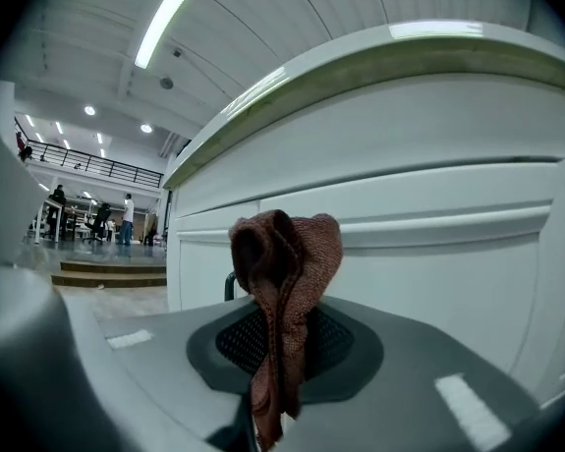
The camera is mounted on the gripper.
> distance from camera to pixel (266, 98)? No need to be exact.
13 cm
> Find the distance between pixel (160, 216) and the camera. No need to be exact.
494 cm
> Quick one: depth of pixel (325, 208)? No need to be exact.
11 cm
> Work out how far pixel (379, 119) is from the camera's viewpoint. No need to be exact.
9 cm
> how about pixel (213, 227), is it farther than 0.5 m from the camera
No
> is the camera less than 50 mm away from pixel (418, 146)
No
